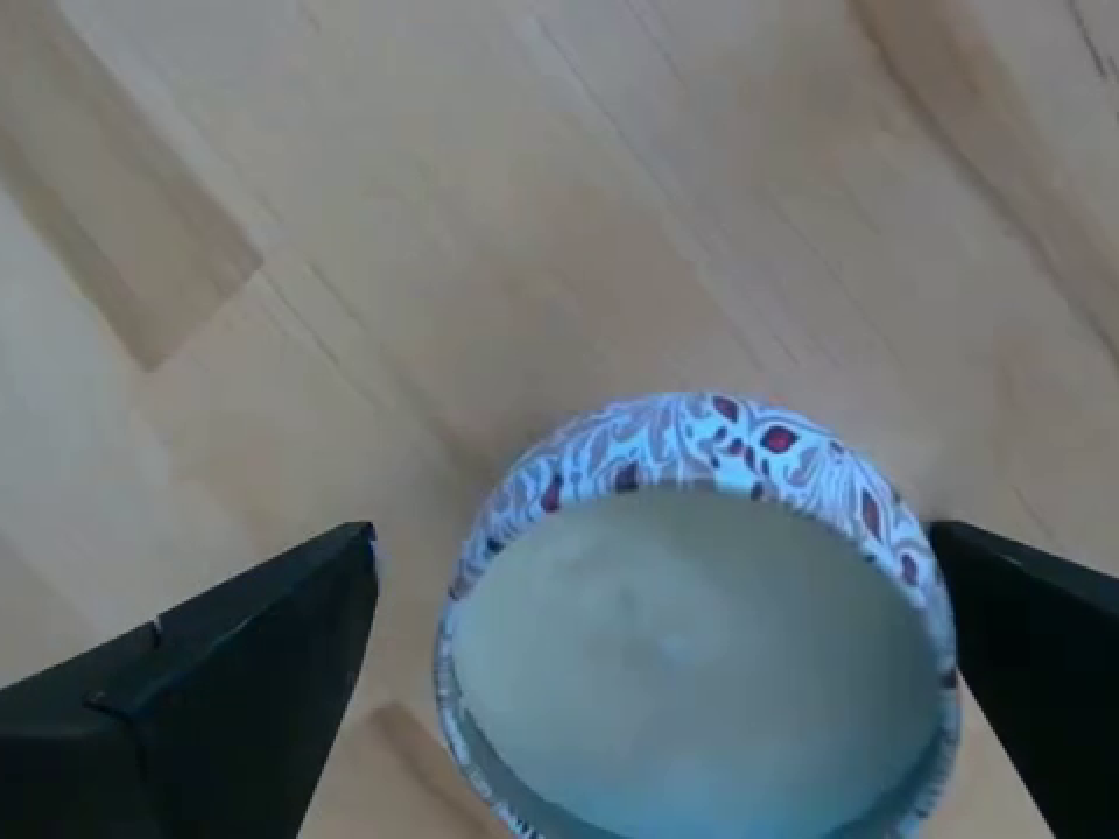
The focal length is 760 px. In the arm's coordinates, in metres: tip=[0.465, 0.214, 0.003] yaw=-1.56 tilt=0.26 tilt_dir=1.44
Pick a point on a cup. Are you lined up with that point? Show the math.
Cup: pixel (700, 653)
Spot straight below the gripper: (669, 548)
Gap right in the picture ≈ 0.006 m
Gap up in the picture ≈ -0.008 m
Picture right, in the arm's axes = (cos(yaw), sin(yaw)) = (cos(-1.56), sin(-1.56)) = (0.011, -1.000)
Picture up, in the arm's axes = (-sin(yaw), cos(yaw)) = (1.000, 0.011)
Move = gap right * picture right + gap up * picture up = 0.006 * (0.011, -1.000) + (-0.008) * (1.000, 0.011) = (-0.008, -0.006) m
Target = tip + move = (0.465, 0.214) + (-0.008, -0.006) = (0.457, 0.208) m
Distance to move = sqrt((-0.008)^2 + (-0.006)^2) = 0.010 m
Lined up (within 0.02 m)? 0.010 < 0.02, so yes
